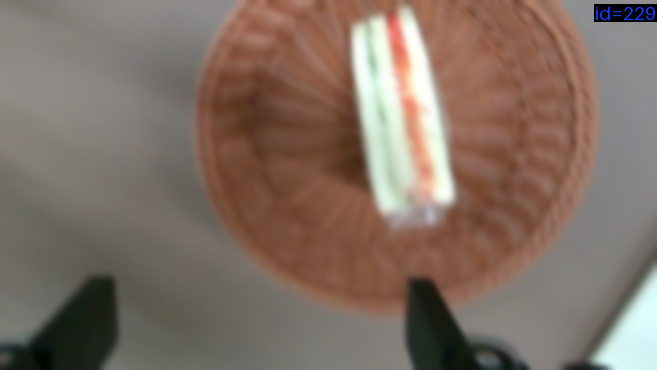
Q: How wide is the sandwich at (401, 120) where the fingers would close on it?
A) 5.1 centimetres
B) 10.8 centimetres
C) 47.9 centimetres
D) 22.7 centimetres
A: A
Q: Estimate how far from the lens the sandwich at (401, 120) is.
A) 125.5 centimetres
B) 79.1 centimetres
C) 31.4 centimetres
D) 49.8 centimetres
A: C
